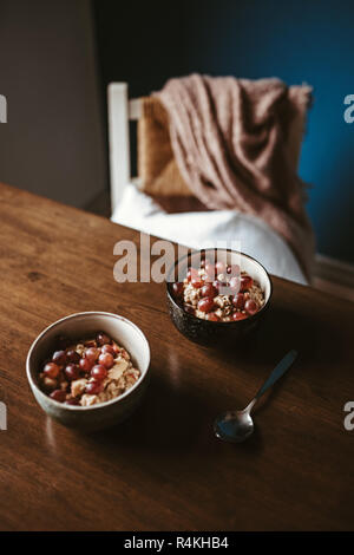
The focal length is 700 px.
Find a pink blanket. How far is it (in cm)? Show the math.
Pixel: (242, 150)
Endpoints: (190, 77), (310, 268)
Size in the image = sqrt((310 - 190)^2 + (268 - 77)^2) = 226 px
Actual size: about 46.4 cm
Depth = focal length * actual size / size in the image = 700 * 46.4 / 226 = 143.7 cm
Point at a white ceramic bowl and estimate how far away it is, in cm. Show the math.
Pixel: (83, 331)
Endpoints: (71, 425), (110, 313)
Size in the image = sqrt((110 - 71)^2 + (425 - 313)^2) = 119 px
Actual size: about 14.9 cm
Depth = focal length * actual size / size in the image = 700 * 14.9 / 119 = 87.6 cm
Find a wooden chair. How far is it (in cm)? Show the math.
Pixel: (159, 149)
Endpoints: (110, 147), (296, 158)
Size in the image = sqrt((296 - 110)^2 + (158 - 147)^2) = 186 px
Actual size: about 39.6 cm
Depth = focal length * actual size / size in the image = 700 * 39.6 / 186 = 149.0 cm
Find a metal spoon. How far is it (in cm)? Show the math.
Pixel: (243, 418)
Endpoints: (223, 439), (296, 351)
Size in the image = sqrt((296 - 223)^2 + (439 - 351)^2) = 114 px
Actual size: about 14.3 cm
Depth = focal length * actual size / size in the image = 700 * 14.3 / 114 = 87.8 cm
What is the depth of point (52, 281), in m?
1.032
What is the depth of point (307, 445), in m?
0.861
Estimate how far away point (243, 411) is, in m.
0.879
